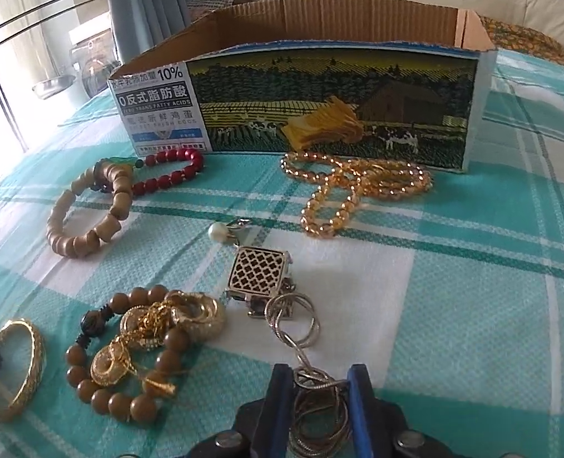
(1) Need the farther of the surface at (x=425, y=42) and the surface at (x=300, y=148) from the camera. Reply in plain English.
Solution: The surface at (x=425, y=42) is the farther one.
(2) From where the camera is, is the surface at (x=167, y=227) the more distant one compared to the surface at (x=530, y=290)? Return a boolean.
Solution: True
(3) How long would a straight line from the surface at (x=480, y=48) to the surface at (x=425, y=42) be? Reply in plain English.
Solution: It's about 11.7 cm.
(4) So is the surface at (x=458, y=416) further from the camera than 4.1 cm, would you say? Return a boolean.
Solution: True
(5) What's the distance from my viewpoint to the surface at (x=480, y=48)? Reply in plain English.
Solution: Depth: 20.9 cm.
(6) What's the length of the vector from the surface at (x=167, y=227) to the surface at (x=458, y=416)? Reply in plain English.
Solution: Just about 18.6 cm.
